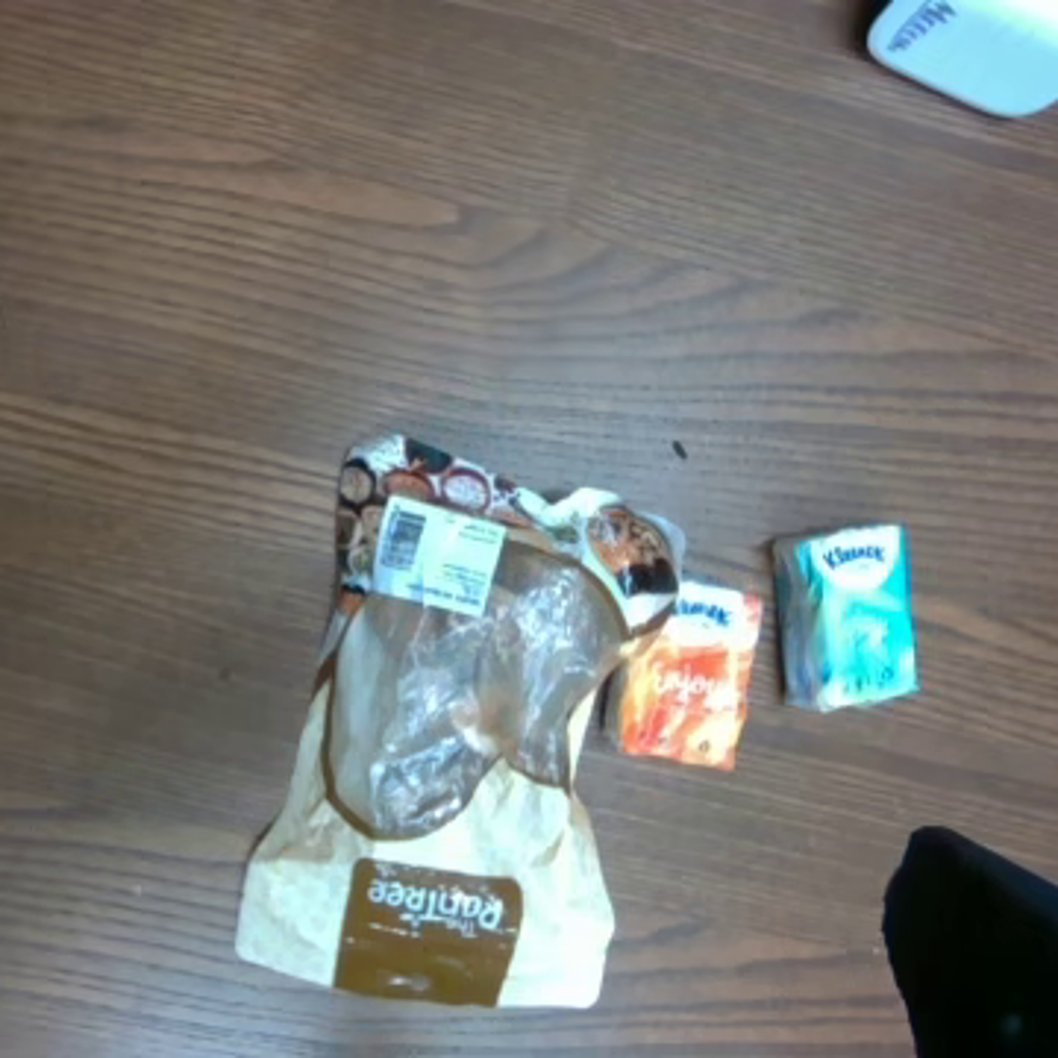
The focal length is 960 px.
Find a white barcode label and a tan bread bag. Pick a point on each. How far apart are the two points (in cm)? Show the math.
White barcode label: pixel (439, 545), depth ~ 37.9 cm
Tan bread bag: pixel (427, 891), depth ~ 37.4 cm
Difference in the image plane ~ 13.6 cm
Depth difference = 37.9 - 37.4 = 0.5 cm
Distance = sqrt(difference in the image plane**2 + depth difference**2) = sqrt(13.6**2 + 0.5**2) = 13.6 cm
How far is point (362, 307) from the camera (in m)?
0.406
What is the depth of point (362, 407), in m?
0.405
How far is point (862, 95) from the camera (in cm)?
42.8
